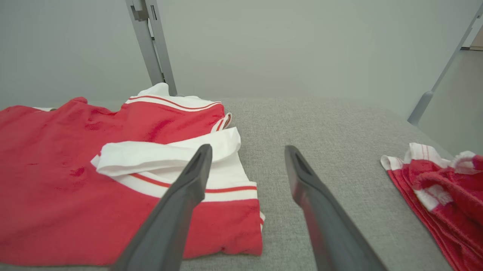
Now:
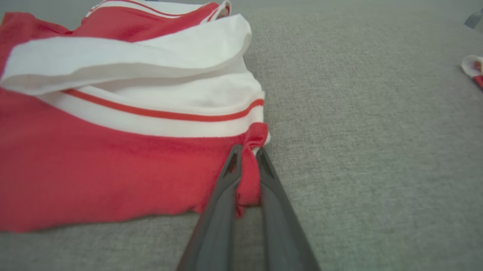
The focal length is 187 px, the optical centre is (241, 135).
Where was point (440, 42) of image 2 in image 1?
[370, 141]
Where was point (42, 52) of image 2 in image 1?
[118, 150]
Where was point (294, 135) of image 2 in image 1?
[266, 209]
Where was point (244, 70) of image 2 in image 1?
[237, 162]
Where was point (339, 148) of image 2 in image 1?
[292, 219]
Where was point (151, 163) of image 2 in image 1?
hidden
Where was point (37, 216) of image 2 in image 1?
[108, 256]
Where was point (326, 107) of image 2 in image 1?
[287, 189]
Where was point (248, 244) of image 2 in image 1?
out of view
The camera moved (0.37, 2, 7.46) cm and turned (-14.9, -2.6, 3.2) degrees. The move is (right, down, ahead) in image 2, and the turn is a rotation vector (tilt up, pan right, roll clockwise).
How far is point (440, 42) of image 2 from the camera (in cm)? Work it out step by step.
Same point in image 1: (370, 141)
Lens distortion: too large to triangulate
Estimated depth ≈ 15.8 cm
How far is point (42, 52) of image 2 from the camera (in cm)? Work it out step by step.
Same point in image 1: (118, 150)
Lens distortion: too large to triangulate
Estimated depth ≈ 9.3 cm
